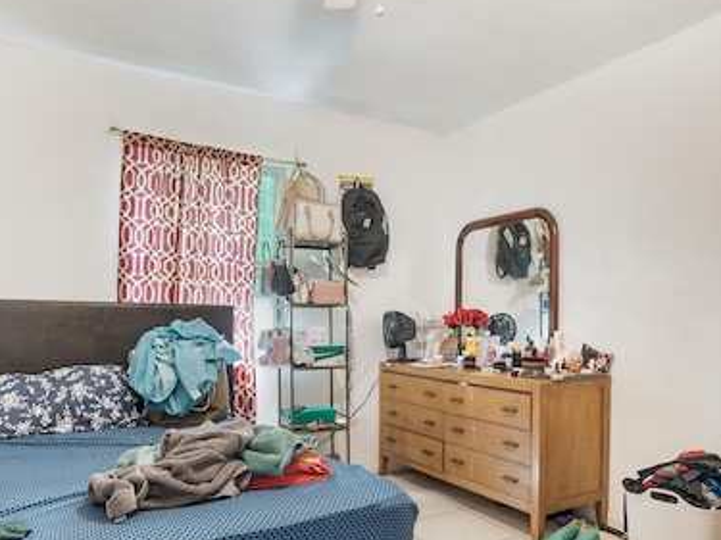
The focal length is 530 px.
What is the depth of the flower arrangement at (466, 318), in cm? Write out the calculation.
Edges: (442, 317), (490, 318)
Actual size ≈ 31.9 cm
Size in the image = sqrt((490 - 442)^2 + (318 - 317)^2) = 48 px
Distance = focal length * actual size / size in the image = 530 * 31.9 / 48 = 352.2 cm
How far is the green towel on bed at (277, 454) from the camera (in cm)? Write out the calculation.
Edges: (246, 446), (312, 446)
Actual size ≈ 21.7 cm
Size in the image = 312 - 246 = 66 px
Distance = focal length * actual size / size in the image = 530 * 21.7 / 66 = 174.3 cm
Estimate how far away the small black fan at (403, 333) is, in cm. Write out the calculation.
Edges: (401, 311), (401, 361)
Actual size ≈ 35.3 cm
Size in the image = 361 - 311 = 50 px
Distance = focal length * actual size / size in the image = 530 * 35.3 / 50 = 374.2 cm
